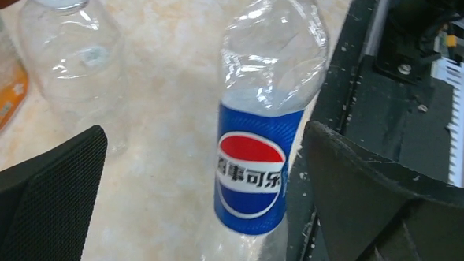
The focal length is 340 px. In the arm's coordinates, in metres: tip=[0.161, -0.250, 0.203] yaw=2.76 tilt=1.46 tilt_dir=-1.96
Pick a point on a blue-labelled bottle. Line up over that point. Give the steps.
Blue-labelled bottle: at (275, 38)
Where the gripper would land: (187, 225)
Gap right in the picture ≈ 0.037 m
Gap up in the picture ≈ 0.056 m
Picture right, in the arm's axes = (cos(yaw), sin(yaw)) = (cos(2.76), sin(2.76)) = (-0.928, 0.372)
Picture up, in the arm's axes = (-sin(yaw), cos(yaw)) = (-0.372, -0.928)
Move = gap right × picture right + gap up × picture up = 0.037 × (-0.928, 0.372) + 0.056 × (-0.372, -0.928) = (-0.055, -0.038) m
New position = tip + move = (0.161, -0.250) + (-0.055, -0.038) = (0.106, -0.288) m
Length of the move = √((-0.055)² + (-0.038)²) = 0.067 m
Lined up before moving (within 0.02 m)? 0.067 ≥ 0.02, so no
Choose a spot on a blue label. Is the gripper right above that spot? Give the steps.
Blue label: at (257, 137)
Where the gripper would land: (187, 225)
Gap right in the picture ≈ 0.031 m
Gap up in the picture ≈ 0.012 m
Picture right, in the arm's axes = (cos(yaw), sin(yaw)) = (cos(2.76), sin(2.76)) = (-0.928, 0.372)
Picture up, in the arm's axes = (-sin(yaw), cos(yaw)) = (-0.372, -0.928)
Move = gap right × picture right + gap up × picture up = 0.031 × (-0.928, 0.372) + 0.012 × (-0.372, -0.928) = (-0.033, 0.000) m
New position = tip + move = (0.161, -0.250) + (-0.033, 0.000) = (0.128, -0.250) m
Length of the move = √((-0.033)² + 0.000²) = 0.033 m
Lined up (within 0.02 m)? 0.033 ≥ 0.02, so no
